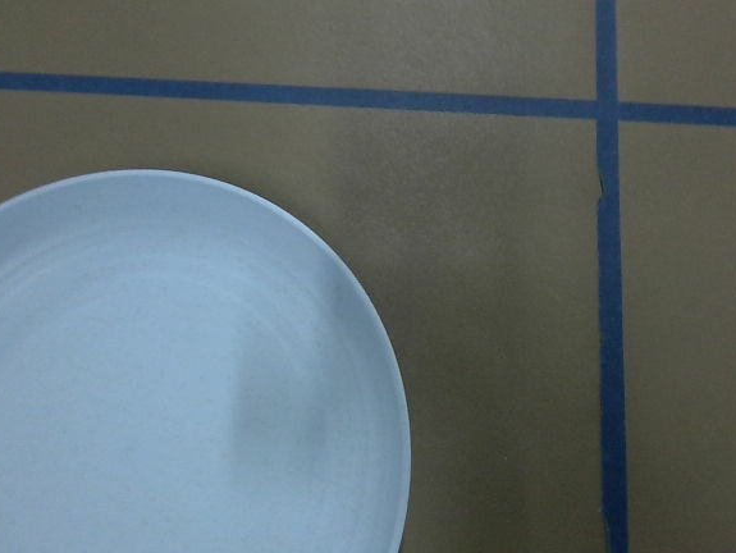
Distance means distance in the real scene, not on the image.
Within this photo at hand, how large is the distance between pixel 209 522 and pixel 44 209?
0.15 m

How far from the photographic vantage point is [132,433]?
0.25m

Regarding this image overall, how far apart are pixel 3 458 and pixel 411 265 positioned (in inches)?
7.41

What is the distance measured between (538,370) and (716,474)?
8.0cm

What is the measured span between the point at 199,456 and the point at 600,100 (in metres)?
0.24

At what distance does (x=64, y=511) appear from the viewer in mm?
239

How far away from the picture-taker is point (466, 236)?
26.6 cm

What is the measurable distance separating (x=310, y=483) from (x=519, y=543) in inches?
3.37

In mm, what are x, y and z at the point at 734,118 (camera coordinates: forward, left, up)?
(275, -172, 74)

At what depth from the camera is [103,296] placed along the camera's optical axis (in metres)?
0.26

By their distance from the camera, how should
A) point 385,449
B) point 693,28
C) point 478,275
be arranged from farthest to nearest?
point 693,28
point 478,275
point 385,449

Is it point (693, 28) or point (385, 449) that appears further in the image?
point (693, 28)

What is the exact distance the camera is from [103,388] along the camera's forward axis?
251 mm

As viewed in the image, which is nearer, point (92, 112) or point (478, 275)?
point (478, 275)

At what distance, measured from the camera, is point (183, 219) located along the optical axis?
0.26 metres

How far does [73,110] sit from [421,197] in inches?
6.97

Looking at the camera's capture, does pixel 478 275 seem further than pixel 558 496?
Yes

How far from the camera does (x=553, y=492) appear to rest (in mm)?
236

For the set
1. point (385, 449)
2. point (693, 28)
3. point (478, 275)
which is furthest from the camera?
point (693, 28)

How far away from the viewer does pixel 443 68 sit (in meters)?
0.29

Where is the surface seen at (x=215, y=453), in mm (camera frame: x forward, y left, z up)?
(243, 62, -73)

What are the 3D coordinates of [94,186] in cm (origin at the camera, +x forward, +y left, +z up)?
(25.5, 11.7, 3.9)

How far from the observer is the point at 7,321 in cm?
25.6
